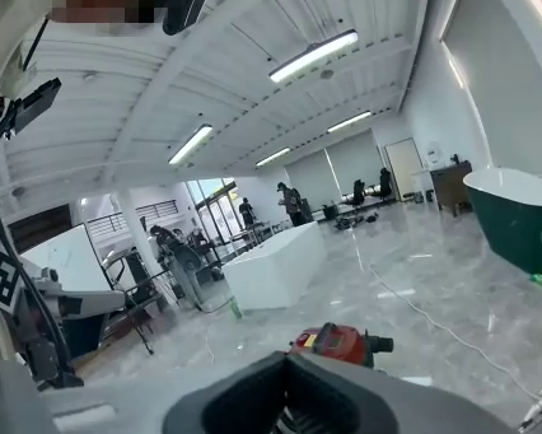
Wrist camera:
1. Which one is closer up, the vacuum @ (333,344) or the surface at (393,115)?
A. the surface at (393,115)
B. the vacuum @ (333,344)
B
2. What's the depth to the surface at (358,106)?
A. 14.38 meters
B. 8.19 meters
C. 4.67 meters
C
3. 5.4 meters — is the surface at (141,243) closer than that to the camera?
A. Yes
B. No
A
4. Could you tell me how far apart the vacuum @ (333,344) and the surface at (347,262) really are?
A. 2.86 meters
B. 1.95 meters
B
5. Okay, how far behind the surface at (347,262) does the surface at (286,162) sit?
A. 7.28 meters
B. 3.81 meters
B
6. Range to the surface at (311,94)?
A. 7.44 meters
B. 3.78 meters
B
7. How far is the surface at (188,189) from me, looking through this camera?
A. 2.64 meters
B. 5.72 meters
B
